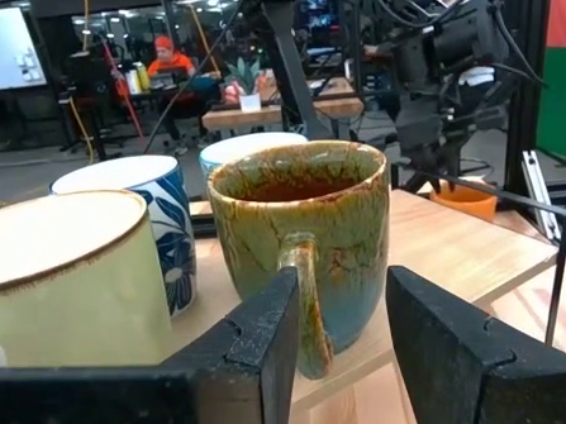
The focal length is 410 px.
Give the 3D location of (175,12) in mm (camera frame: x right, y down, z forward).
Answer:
(-990, -1849, 3837)

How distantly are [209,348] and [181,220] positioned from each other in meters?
0.23

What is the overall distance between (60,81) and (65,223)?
409.5 cm

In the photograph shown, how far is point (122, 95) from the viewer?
3.60 metres

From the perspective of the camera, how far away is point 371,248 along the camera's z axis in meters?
0.21

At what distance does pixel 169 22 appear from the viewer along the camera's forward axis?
145.47 inches

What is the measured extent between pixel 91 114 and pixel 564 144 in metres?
4.19

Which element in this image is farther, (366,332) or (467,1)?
(467,1)

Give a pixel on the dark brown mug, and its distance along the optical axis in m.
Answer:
[301,256], 0.172 m

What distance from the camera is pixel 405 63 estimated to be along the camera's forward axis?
1.698ft

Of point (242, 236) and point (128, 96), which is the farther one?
point (128, 96)

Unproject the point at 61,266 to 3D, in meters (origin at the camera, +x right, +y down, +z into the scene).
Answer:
(-0.078, 0.019, 0.148)

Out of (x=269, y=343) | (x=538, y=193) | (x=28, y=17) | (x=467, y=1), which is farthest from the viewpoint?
(x=28, y=17)

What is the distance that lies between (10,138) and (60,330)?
4.97 metres

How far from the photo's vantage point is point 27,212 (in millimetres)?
199

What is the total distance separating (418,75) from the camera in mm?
513

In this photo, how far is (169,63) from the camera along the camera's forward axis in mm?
3702

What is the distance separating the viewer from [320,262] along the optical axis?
0.653 ft
